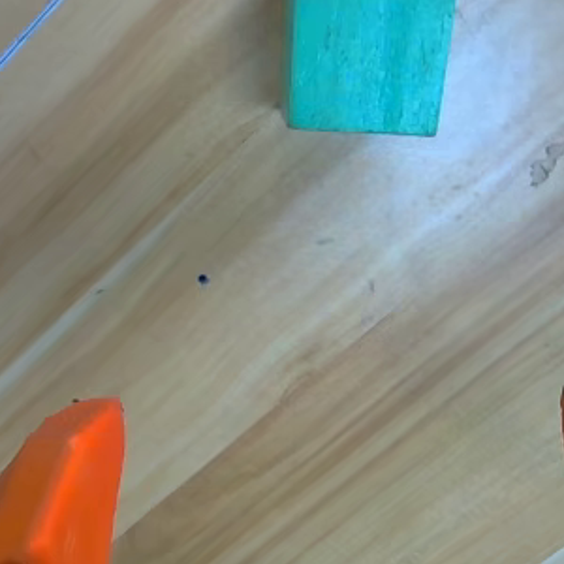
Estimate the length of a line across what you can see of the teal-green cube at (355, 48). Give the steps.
Physical size: about 4.0 cm
Endpoints: (291, 43), (446, 55)
Size in pixels = sqrt((446 - 291)^2 + (55 - 43)^2) = 155 px
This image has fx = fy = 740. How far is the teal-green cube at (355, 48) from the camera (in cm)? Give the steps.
Distance = focal length * physical size / size in pixels = 740 * 4.0 / 155 = 19.1 cm
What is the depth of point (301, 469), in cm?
29.3
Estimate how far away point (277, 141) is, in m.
0.237
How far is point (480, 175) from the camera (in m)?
0.247
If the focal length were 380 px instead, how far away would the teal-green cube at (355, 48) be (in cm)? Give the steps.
Distance = focal length * physical size / size in pixels = 380 * 4.0 / 155 = 9.8 cm
